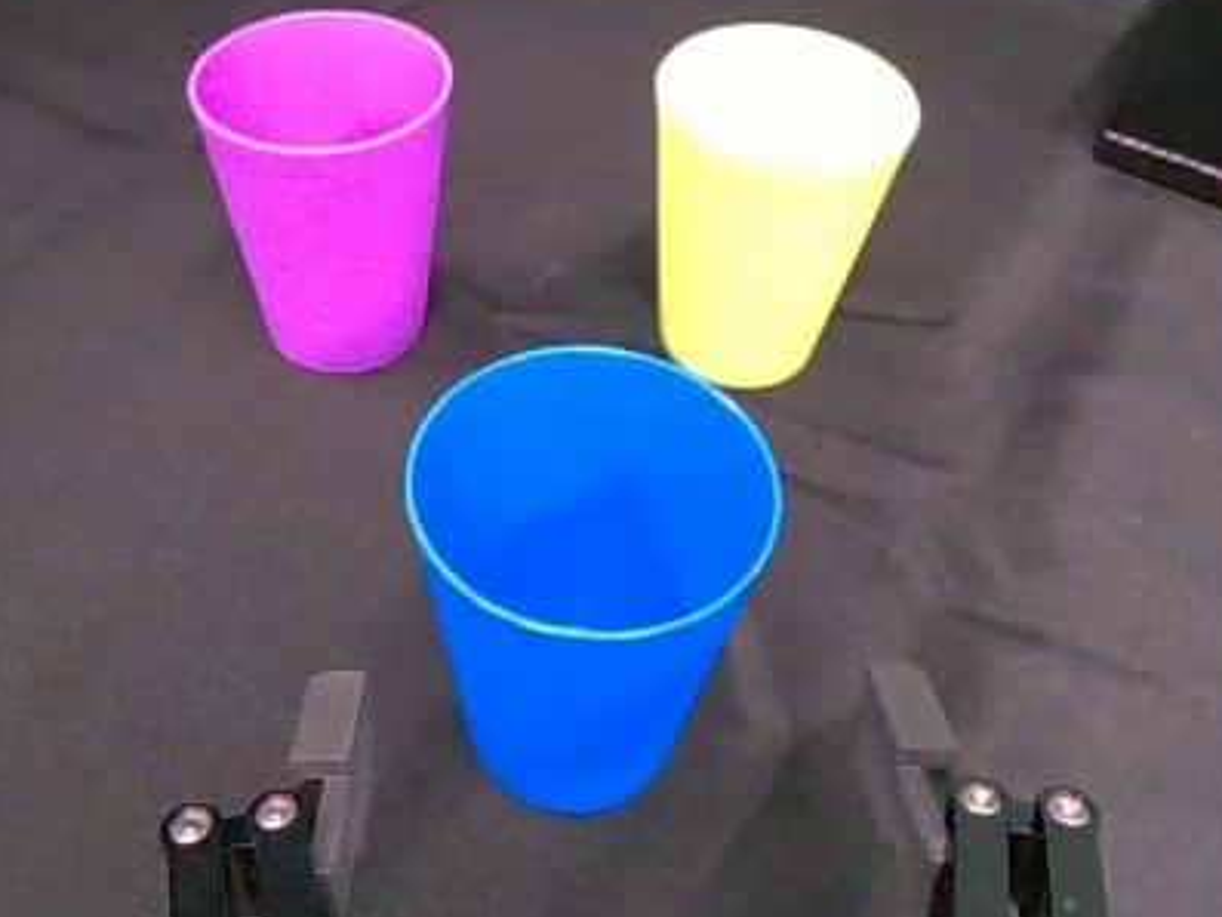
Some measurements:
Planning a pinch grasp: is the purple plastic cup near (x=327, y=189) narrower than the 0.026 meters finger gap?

nope

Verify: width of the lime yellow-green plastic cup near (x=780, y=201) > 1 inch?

yep

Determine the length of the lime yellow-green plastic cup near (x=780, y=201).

9.5 centimeters

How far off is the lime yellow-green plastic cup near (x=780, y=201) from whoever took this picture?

27.9 centimeters

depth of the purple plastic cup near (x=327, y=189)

27.9 centimeters

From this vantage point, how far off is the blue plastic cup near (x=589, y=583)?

26.8 centimeters

